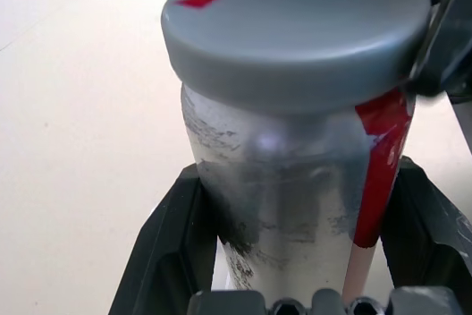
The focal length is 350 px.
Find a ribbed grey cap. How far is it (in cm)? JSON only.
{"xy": [290, 33], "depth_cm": 7.1}
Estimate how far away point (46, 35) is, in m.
0.494
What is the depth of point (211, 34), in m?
0.072
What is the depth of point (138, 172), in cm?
31.6
